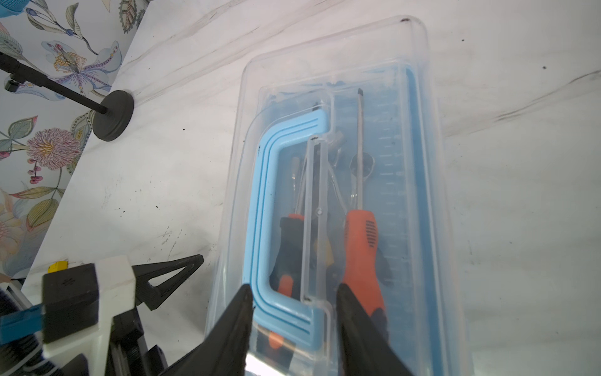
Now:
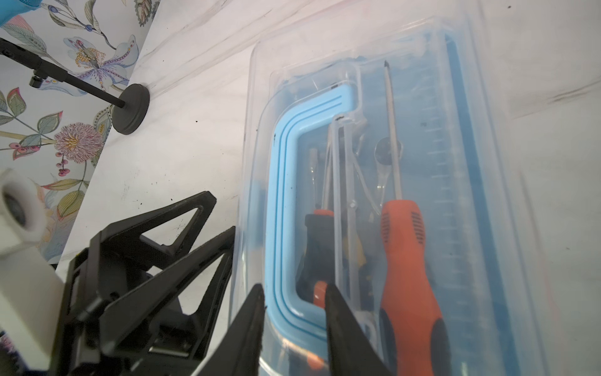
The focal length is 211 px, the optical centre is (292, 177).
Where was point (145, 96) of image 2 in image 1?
[129, 104]
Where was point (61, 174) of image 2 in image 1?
[33, 181]
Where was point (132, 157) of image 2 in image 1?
[114, 164]
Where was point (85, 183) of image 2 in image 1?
[60, 191]
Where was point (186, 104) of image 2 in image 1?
[172, 113]
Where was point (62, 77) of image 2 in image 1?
[41, 82]
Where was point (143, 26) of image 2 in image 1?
[127, 32]
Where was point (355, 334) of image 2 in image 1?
on the gripper
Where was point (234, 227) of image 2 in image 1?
moved
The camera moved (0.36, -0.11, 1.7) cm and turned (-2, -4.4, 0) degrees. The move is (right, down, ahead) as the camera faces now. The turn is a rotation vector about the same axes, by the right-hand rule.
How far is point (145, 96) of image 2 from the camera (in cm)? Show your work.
Match in image 1: (129, 104)
Lens distortion: small
Corrected for the turn = (129, 104) rotated by (2, 4.4, 0) degrees = (152, 100)
Disparity in x = 152 - 145 = 7 px, too small to triangulate
Depth ~ 45.8 cm
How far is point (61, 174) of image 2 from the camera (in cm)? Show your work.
Match in image 1: (33, 181)
Lens distortion: small
Corrected for the turn = (33, 181) rotated by (2, 4.4, 0) degrees = (70, 174)
Disparity in x = 70 - 61 = 9 px, too small to triangulate
Depth ~ 49.9 cm
